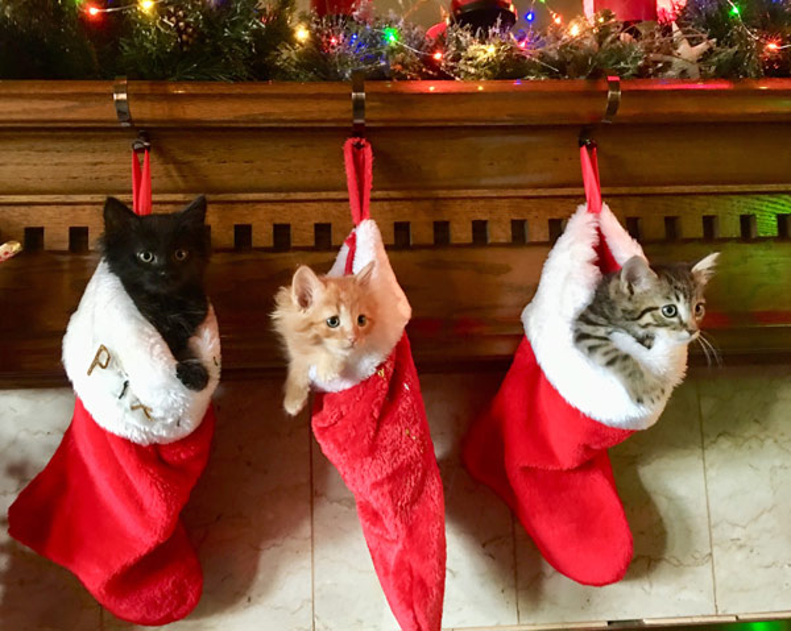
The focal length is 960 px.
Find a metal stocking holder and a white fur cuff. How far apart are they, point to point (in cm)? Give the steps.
Metal stocking holder: pixel (127, 113), depth ≈ 80.6 cm
White fur cuff: pixel (133, 366), depth ≈ 76.6 cm
Gap across the image ≈ 21.0 cm
Depth gap = 80.6 − 76.6 = 4.0 cm
Straight-line distance = √(gap across the image² + depth gap²) = √(21.0² + 4.0²) = 21.4 cm
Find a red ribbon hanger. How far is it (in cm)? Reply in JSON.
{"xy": [357, 187], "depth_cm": 83.4}
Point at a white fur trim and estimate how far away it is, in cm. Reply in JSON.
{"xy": [564, 310], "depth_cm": 82.9}
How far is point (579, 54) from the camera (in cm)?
87.3
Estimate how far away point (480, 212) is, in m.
0.879
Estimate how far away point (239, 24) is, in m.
0.820
